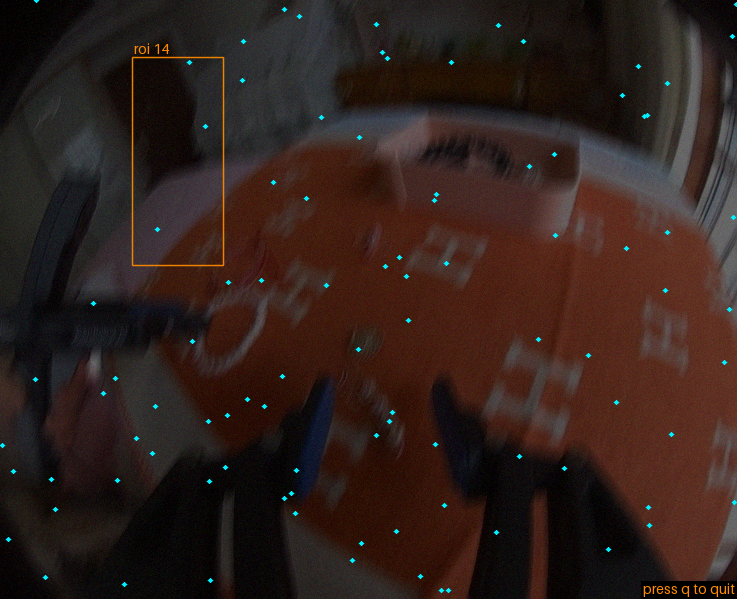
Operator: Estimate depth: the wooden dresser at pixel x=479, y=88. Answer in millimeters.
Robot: Approx. 735 mm.
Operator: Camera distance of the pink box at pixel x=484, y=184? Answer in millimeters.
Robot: Approx. 176 mm.
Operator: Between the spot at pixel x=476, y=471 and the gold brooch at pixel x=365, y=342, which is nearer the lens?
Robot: The spot at pixel x=476, y=471.
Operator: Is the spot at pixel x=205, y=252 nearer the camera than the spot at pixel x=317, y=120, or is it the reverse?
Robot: The spot at pixel x=205, y=252.
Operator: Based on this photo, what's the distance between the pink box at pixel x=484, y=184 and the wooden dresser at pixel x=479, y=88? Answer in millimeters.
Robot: Approx. 977 mm.
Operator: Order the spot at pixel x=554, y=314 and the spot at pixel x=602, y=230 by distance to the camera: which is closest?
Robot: The spot at pixel x=554, y=314.
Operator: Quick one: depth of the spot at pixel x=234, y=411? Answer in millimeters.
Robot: Approx. 155 mm.
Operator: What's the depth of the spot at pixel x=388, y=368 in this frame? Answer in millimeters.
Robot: Approx. 152 mm.
